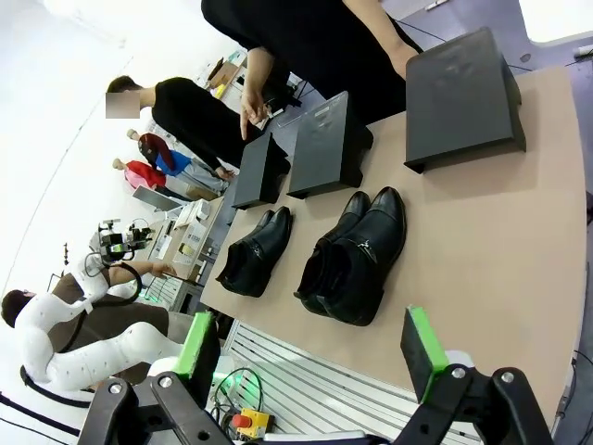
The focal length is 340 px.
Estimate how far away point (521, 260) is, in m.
0.391
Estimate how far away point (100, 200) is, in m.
4.562
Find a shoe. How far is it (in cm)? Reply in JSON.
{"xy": [363, 255], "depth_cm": 54.9}
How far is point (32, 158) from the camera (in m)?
3.846
